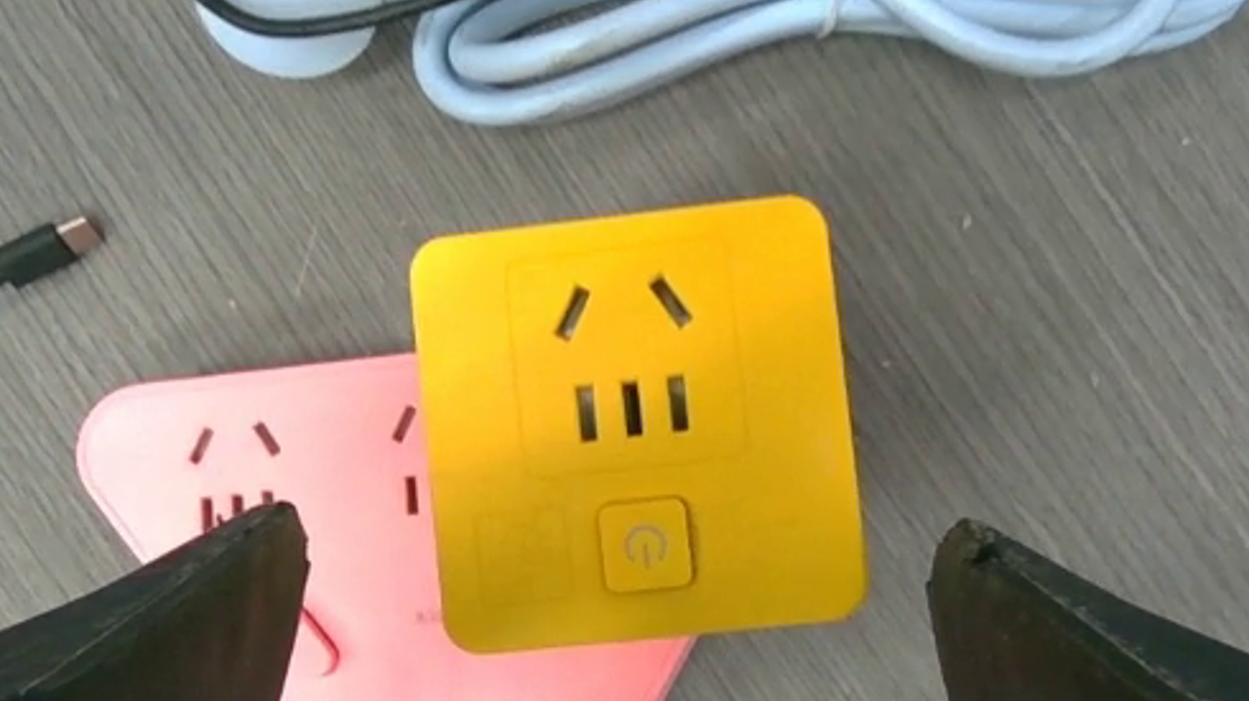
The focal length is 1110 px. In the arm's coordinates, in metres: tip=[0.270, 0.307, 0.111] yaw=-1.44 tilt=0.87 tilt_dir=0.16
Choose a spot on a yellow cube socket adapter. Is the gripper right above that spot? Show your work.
Yellow cube socket adapter: pixel (635, 401)
Where the gripper would land: (611, 542)
Error right in the picture ≈ 0.003 m
Error up in the picture ≈ 0.019 m
Picture right, in the arm's axes = (cos(yaw), sin(yaw)) = (cos(-1.44), sin(-1.44)) = (0.130, -0.991)
Picture up, in the arm's axes = (-sin(yaw), cos(yaw)) = (0.991, 0.130)
Move = error right × picture right + error up × picture up = 0.003 × (0.130, -0.991) + 0.019 × (0.991, 0.130) = (0.019, -0.001) m
New position = tip + move = (0.270, 0.307) + (0.019, -0.001) = (0.289, 0.306) m
Distance to move = √(0.019² + (-0.001)²) = 0.019 m
Lined up (within 0.02 m)? 0.019 < 0.02, so yes
